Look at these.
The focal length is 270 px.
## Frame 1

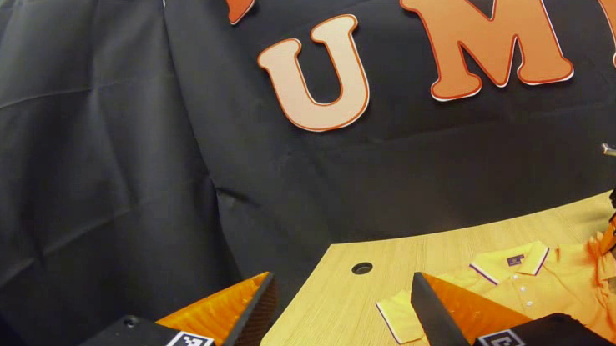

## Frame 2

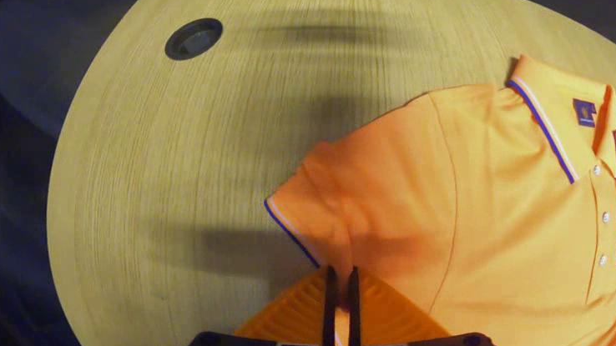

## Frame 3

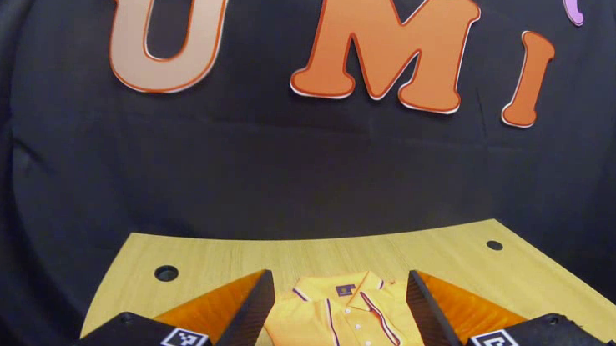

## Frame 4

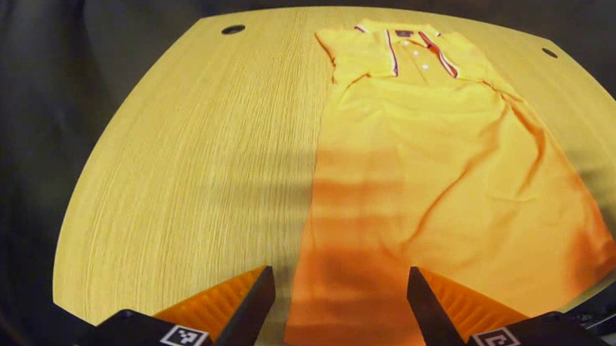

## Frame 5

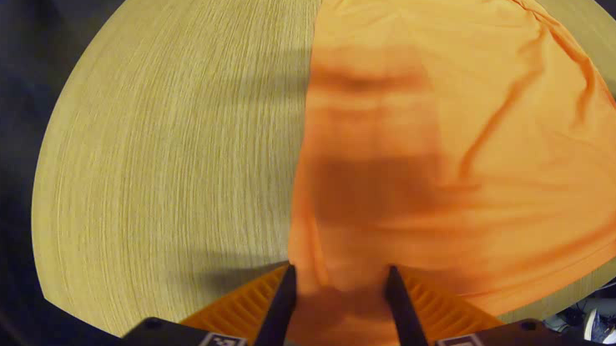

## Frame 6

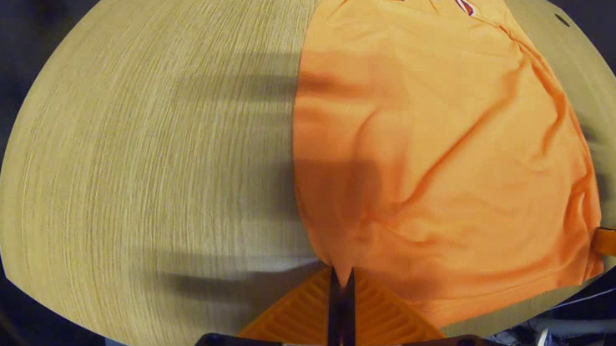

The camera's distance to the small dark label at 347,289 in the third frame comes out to 0.503 m.
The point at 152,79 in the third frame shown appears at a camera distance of 0.419 m.
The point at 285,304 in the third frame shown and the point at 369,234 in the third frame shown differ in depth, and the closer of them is the point at 285,304 in the third frame shown.
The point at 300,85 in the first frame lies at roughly 0.659 m from the camera.
